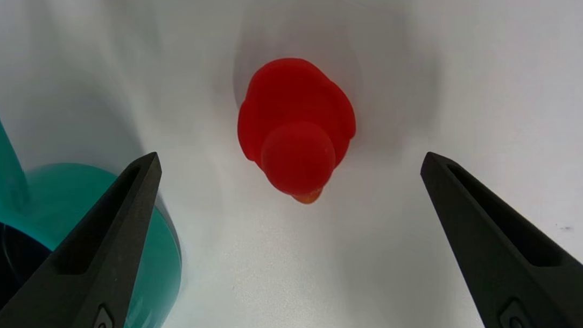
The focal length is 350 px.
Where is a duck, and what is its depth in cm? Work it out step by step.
Location: (296, 127)
Edge pixels: (263, 172), (325, 74)
Size in pixels = √((325 − 263)² + (172 − 74)²) = 116 px
True size ≈ 4.4 cm
Depth = focal length × true size / size in pixels = 350 × 4.4 / 116 = 13.3 cm
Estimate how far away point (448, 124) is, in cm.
14.7
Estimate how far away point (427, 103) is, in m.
0.15
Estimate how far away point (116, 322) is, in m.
0.08
